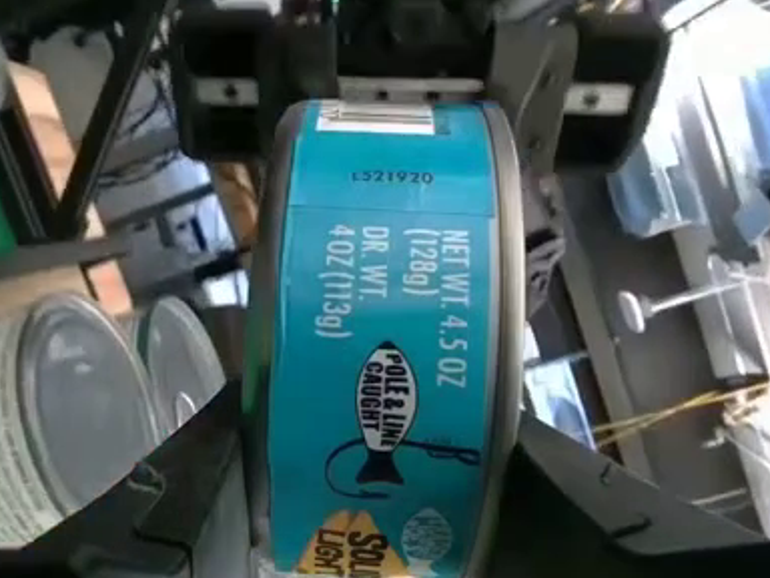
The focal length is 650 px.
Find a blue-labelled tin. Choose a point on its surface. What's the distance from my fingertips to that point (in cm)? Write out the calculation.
Where the fingertips would meet: pixel (367, 416), depth ≈ 10.9 cm
Blue-labelled tin: pixel (390, 257), depth ≈ 8.3 cm
Ahead = object depth − fingertip depth = 8.3 − 10.9 = -2.6 cm
Right of the fingertips ≈ 0.0 cm
Down from the fingertips ≈ -2.4 cm
Total distance = √(ahead² + right² + down²) = √((-2.6)² + 0.0² + (-2.4)²) = 3.5 cm
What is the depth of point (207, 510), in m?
0.064
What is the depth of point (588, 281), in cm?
393.2
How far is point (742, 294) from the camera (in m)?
3.472
